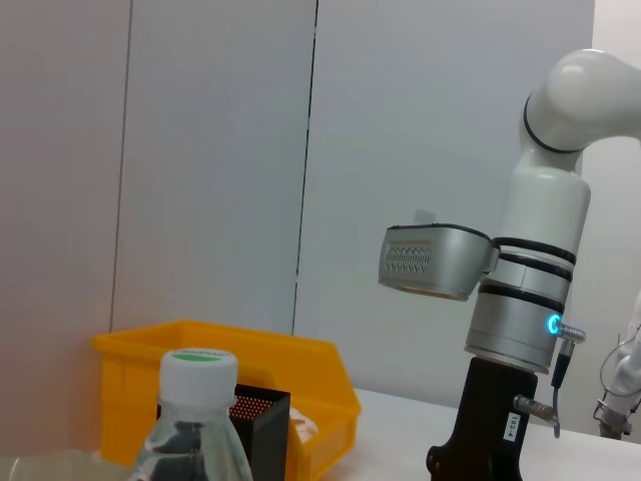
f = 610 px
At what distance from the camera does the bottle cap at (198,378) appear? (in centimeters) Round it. 24 centimeters.
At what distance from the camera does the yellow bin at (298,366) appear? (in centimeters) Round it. 62 centimeters.
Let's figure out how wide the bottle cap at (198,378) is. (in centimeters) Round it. 3 centimeters.
